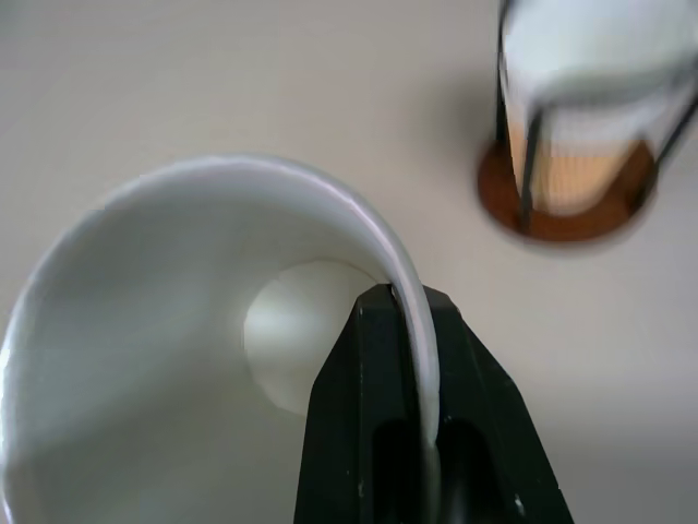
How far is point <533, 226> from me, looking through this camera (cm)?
24.1 cm.
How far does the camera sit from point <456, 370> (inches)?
2.5 in.
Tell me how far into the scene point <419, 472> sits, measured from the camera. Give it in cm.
6.1 cm.
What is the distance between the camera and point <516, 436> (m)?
0.058 m.
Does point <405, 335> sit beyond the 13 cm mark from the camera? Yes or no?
No.
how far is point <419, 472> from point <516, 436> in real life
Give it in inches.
0.6 in.
